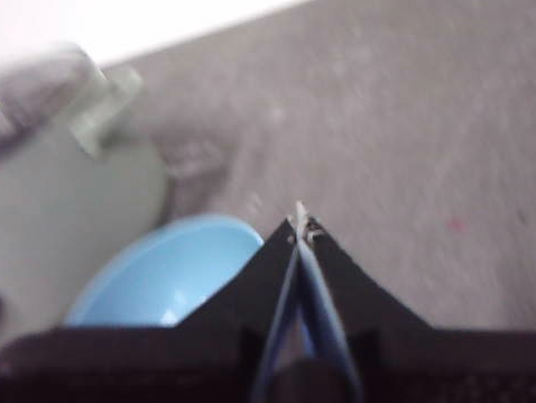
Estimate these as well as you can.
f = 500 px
The plate seen at x=162, y=273: offset from the fingertips, in the hand frame?
Left by 85 millimetres, down by 121 millimetres, forward by 143 millimetres.
